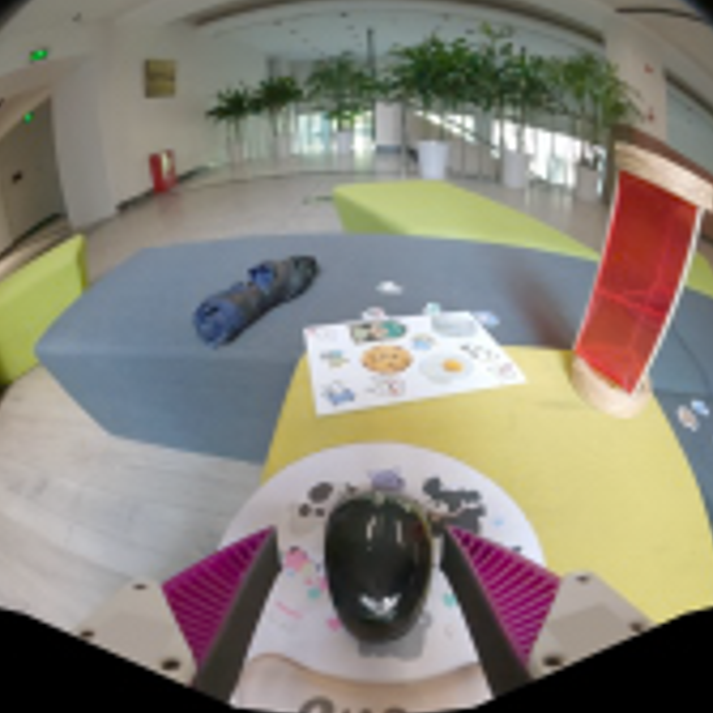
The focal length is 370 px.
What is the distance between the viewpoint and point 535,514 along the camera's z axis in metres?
0.235

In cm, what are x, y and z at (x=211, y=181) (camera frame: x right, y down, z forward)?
(-193.3, -239.0, 436.7)

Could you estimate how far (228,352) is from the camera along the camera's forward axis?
1.664ft

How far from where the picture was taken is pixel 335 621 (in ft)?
0.591

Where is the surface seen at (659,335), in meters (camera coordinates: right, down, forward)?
(0.271, -0.025, 0.250)

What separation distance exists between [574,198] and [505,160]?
0.985m

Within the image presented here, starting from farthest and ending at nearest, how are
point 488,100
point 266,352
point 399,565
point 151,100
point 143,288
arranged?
point 151,100 → point 488,100 → point 143,288 → point 266,352 → point 399,565

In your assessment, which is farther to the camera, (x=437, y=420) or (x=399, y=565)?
(x=437, y=420)

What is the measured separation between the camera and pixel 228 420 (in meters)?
0.645

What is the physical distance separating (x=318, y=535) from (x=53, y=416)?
1.210 meters

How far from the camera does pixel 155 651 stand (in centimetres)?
5.5

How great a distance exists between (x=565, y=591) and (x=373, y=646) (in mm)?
142

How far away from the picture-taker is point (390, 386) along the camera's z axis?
35.1 centimetres

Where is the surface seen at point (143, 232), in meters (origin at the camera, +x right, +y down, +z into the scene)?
(-1.836, -1.107, 2.727)

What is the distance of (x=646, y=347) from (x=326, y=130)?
612.4 cm

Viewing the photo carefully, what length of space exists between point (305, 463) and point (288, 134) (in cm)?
627.6

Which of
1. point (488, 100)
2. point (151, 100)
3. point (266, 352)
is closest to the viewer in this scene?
point (266, 352)

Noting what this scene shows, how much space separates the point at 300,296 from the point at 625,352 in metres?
0.476

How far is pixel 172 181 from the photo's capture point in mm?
4418

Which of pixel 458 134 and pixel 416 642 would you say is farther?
pixel 458 134

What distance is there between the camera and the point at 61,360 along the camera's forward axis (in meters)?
0.580

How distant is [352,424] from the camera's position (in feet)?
1.035

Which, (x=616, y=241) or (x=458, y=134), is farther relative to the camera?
(x=458, y=134)
